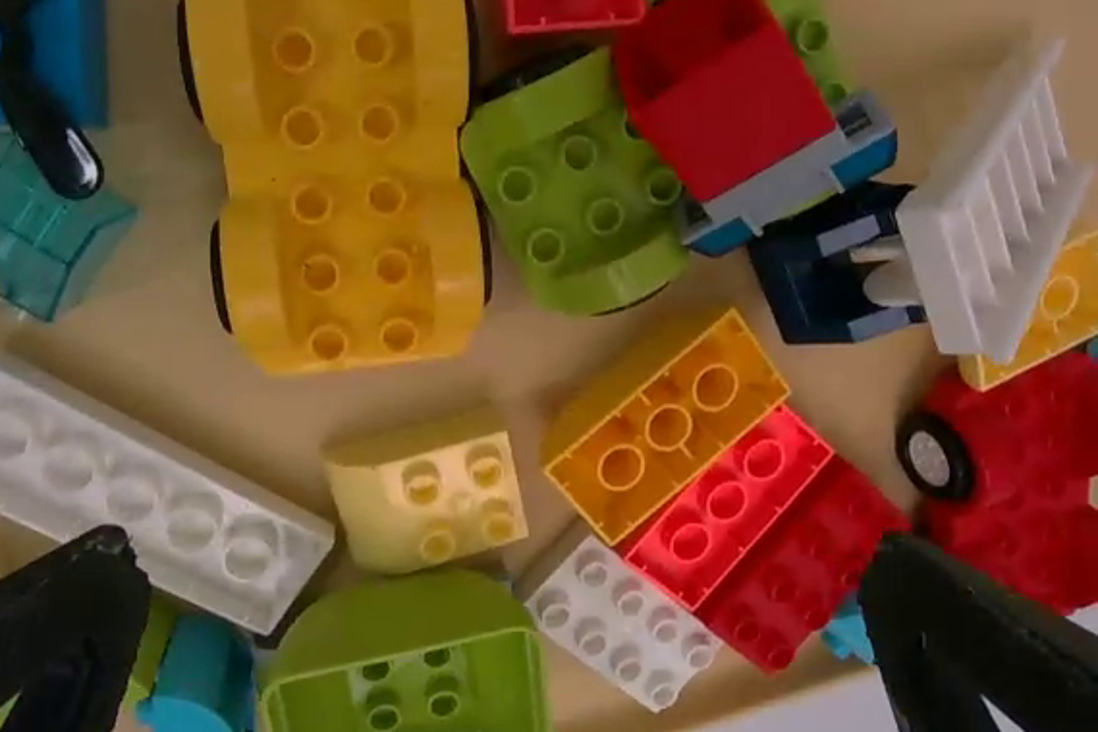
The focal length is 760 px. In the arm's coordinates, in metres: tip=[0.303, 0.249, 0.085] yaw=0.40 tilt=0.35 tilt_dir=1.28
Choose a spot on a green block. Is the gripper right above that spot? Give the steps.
Green block: at (404, 676)
Spot straight below the gripper: (413, 371)
Error right in the picture ≈ -0.004 m
Error up in the picture ≈ -0.087 m
Picture right, in the arm's axes = (cos(yaw), sin(yaw)) = (cos(0.40), sin(0.40)) = (0.921, 0.389)
Picture up, in the arm's axes = (-sin(yaw), cos(yaw)) = (-0.389, 0.921)
Move = error right × picture right + error up × picture up = -0.004 × (0.921, 0.389) + (-0.087) × (-0.389, 0.921) = (0.030, -0.082) m
New position = tip + move = (0.303, 0.249) + (0.030, -0.082) = (0.333, 0.167) m
Length of the move = √(0.030² + (-0.082)²) = 0.087 m
Lined up (within 0.02 m)? 0.087 ≥ 0.02, so no
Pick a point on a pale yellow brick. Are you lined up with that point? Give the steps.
Pale yellow brick: at (427, 491)
Spot straight below the gripper: (413, 371)
Error right in the picture ≈ 0.003 m
Error up in the picture ≈ -0.033 m
Picture right, in the arm's axes = (cos(yaw), sin(yaw)) = (cos(0.40), sin(0.40)) = (0.921, 0.389)
Picture up, in the arm's axes = (-sin(yaw), cos(yaw)) = (-0.389, 0.921)
Move = error right × picture right + error up × picture up = 0.003 × (0.921, 0.389) + (-0.033) × (-0.389, 0.921) = (0.016, -0.029) m
New position = tip + move = (0.303, 0.249) + (0.016, -0.029) = (0.319, 0.220) m
Length of the move = √(0.016² + (-0.029)²) = 0.033 m
Lined up (within 0.02 m)? 0.033 ≥ 0.02, so no
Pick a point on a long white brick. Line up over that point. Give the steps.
Long white brick: at (116, 487)
Spot straight below the gripper: (413, 371)
Error right in the picture ≈ -0.072 m
Error up in the picture ≈ -0.026 m
Picture right, in the arm's axes = (cos(yaw), sin(yaw)) = (cos(0.40), sin(0.40)) = (0.921, 0.389)
Picture up, in the arm's axes = (-sin(yaw), cos(yaw)) = (-0.389, 0.921)
Move = error right × picture right + error up × picture up = -0.072 × (0.921, 0.389) + (-0.026) × (-0.389, 0.921) = (-0.056, -0.052) m
New position = tip + move = (0.303, 0.249) + (-0.056, -0.052) = (0.247, 0.197) m
Length of the move = √((-0.056)² + (-0.052)²) = 0.076 m
Lined up already (within 0.02 m)? 0.076 ≥ 0.02, so no
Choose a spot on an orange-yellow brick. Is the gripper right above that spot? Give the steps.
Orange-yellow brick: at (664, 427)
Spot straight below the gripper: (413, 371)
Error right in the picture ≈ 0.068 m
Error up in the picture ≈ -0.021 m
Picture right, in the arm's axes = (cos(yaw), sin(yaw)) = (cos(0.40), sin(0.40)) = (0.921, 0.389)
Picture up, in the arm's axes = (-sin(yaw), cos(yaw)) = (-0.389, 0.921)
Move = error right × picture right + error up × picture up = 0.068 × (0.921, 0.389) + (-0.021) × (-0.389, 0.921) = (0.071, 0.007) m
New position = tip + move = (0.303, 0.249) + (0.071, 0.007) = (0.374, 0.256) m
Length of the move = √(0.071² + 0.007²) = 0.071 m
Lined up (within 0.02 m)? 0.071 ≥ 0.02, so no
